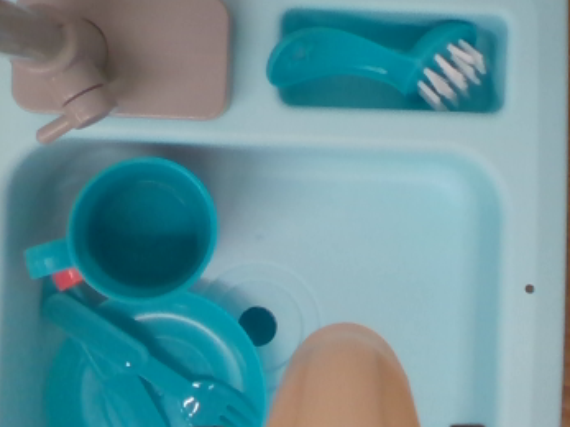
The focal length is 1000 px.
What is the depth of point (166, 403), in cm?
45.6
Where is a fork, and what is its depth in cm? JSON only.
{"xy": [130, 350], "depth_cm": 44.8}
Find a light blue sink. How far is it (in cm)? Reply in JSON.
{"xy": [533, 207], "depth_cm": 40.3}
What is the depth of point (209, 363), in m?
0.454
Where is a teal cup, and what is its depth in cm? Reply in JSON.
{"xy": [143, 229], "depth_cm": 44.2}
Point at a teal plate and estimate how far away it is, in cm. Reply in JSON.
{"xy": [89, 406], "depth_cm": 45.5}
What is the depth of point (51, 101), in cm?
38.3
